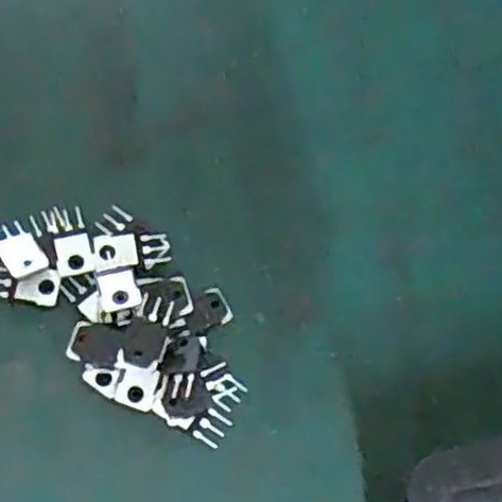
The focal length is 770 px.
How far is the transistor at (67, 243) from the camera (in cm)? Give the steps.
Endpoints: (54, 208), (70, 278)
True size: about 3.0 cm
Size in the image = sqrt((70 - 54)^2 + (278 - 208)^2) = 72 px
Depth = focal length * true size / size in the image = 770 * 3.0 / 72 = 32.1 cm
